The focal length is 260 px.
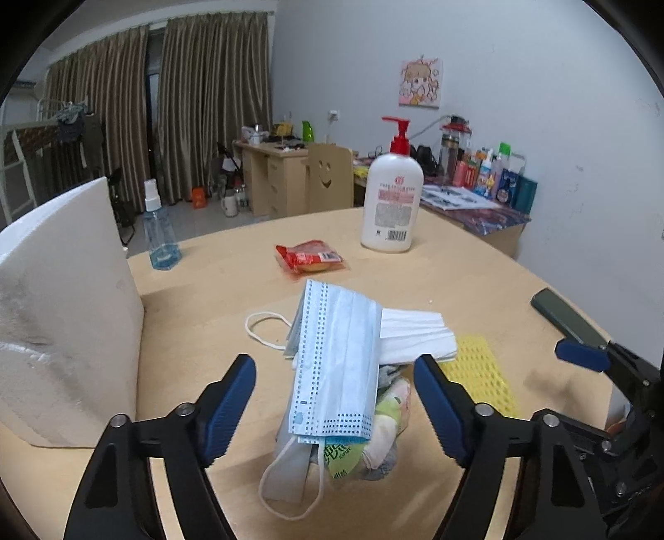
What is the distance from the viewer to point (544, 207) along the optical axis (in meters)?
0.717

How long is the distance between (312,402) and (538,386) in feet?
0.768

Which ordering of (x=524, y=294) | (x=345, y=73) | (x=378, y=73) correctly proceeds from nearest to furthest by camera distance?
1. (x=524, y=294)
2. (x=378, y=73)
3. (x=345, y=73)

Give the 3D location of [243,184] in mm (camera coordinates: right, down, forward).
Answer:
(-965, -1121, 2457)

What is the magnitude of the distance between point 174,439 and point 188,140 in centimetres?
344.6

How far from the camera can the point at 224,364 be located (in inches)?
7.81

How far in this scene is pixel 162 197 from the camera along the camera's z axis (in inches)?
108.04

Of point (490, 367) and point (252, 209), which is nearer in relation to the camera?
point (490, 367)

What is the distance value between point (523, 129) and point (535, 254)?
52.6cm

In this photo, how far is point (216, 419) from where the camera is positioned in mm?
66

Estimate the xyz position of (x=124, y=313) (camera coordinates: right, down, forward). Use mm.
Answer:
(-190, 22, 174)

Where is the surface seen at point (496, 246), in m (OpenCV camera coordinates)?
(0.489, -0.130, 0.648)

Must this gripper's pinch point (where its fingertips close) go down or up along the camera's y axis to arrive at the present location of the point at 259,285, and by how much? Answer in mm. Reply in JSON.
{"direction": "up", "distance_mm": 39}

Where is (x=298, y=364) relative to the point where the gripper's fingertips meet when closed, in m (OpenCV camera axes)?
(-0.019, 0.006, 0.004)

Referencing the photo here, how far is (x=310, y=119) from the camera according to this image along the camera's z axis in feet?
6.543

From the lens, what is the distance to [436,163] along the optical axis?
40.72 inches

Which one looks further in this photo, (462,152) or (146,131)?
(146,131)

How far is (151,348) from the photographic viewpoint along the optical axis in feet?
0.651

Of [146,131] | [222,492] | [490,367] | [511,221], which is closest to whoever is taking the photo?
[222,492]

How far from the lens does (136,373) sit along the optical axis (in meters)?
0.168

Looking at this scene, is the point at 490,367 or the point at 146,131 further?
the point at 146,131

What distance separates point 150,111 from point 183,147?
31.86 inches

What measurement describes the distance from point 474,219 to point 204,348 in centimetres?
63.7

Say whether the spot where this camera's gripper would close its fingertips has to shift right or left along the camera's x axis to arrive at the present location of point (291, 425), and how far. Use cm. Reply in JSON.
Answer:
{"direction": "left", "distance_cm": 2.1}

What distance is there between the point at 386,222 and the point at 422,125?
1138mm

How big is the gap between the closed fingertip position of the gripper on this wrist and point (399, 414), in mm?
55

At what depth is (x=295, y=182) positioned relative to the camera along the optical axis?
1.488m
